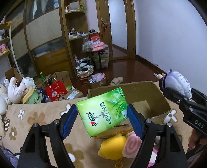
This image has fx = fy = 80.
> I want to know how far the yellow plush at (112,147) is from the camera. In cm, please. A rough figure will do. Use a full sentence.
Seen from the camera, the yellow plush at (112,147) lies at a depth of 17cm.
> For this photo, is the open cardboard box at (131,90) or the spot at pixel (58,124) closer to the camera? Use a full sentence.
Looking at the open cardboard box at (131,90) and the spot at pixel (58,124), the camera sits closer to the spot at pixel (58,124).
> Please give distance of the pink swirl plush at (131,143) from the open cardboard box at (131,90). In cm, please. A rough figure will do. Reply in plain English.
Straight-line distance, the pink swirl plush at (131,143) to the open cardboard box at (131,90): 19cm.
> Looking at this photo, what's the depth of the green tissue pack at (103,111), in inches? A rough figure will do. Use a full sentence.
Seen from the camera, the green tissue pack at (103,111) lies at a depth of 4in.
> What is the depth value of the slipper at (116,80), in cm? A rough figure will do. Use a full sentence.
Looking through the camera, the slipper at (116,80) is about 109cm away.
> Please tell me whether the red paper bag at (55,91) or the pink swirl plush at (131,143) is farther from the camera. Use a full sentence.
Of the red paper bag at (55,91) and the pink swirl plush at (131,143), the one farther from the camera is the red paper bag.
